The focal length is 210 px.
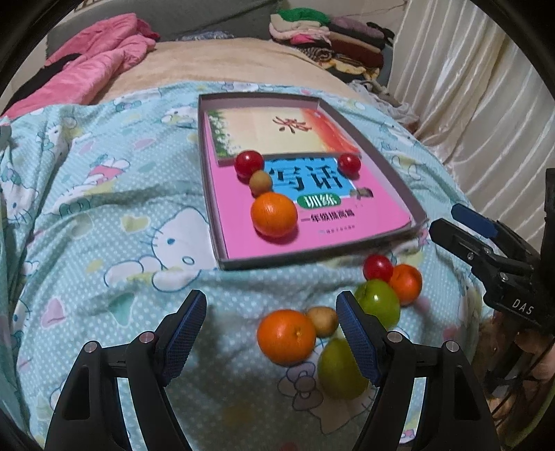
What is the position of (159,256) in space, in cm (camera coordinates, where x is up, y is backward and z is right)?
(-1.6, -16.0, -9.5)

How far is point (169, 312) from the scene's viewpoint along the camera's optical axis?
13.1 centimetres

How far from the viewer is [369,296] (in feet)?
0.516

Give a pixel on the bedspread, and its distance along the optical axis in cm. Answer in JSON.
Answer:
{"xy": [104, 222], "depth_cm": 16.3}

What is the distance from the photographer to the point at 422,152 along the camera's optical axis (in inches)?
14.86

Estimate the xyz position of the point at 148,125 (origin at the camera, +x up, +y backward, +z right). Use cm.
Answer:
(16.7, -24.8, -18.5)

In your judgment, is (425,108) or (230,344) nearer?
(230,344)

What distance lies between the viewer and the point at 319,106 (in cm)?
34.8

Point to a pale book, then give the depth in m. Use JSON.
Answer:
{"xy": [257, 125], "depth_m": 0.272}

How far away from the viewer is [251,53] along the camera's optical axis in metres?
0.658

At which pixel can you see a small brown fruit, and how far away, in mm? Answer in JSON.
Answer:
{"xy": [323, 321], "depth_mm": 148}

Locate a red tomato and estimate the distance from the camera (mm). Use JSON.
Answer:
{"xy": [248, 164], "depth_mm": 202}

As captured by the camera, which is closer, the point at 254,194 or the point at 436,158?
the point at 254,194

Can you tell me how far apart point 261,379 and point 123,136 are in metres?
0.336

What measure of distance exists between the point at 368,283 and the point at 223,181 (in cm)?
17.2

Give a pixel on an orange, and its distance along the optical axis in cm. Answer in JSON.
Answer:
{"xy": [274, 215], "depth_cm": 16.5}

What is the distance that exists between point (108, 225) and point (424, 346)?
25.0 cm

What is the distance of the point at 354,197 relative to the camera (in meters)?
0.234

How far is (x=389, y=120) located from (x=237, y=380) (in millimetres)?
580

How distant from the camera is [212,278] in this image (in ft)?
0.455

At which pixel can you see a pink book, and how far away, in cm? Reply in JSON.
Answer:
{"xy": [312, 229], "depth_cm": 19.7}

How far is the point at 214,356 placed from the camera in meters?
0.121

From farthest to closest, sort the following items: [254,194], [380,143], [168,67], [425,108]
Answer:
[425,108]
[168,67]
[380,143]
[254,194]
